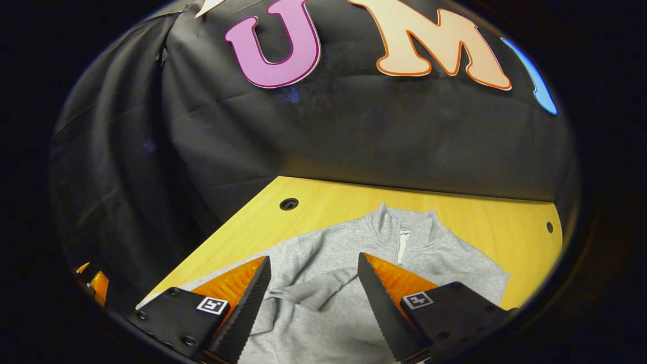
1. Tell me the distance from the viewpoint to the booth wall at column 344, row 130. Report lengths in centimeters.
Close to 43.5 cm.
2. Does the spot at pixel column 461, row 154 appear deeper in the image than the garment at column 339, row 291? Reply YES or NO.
YES.
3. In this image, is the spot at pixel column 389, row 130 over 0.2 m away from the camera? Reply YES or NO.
YES.
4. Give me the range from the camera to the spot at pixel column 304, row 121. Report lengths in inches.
That's 17.9 in.
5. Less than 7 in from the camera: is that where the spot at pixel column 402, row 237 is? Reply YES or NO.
NO.
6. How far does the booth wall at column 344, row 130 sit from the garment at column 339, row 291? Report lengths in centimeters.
roughly 40.2 cm
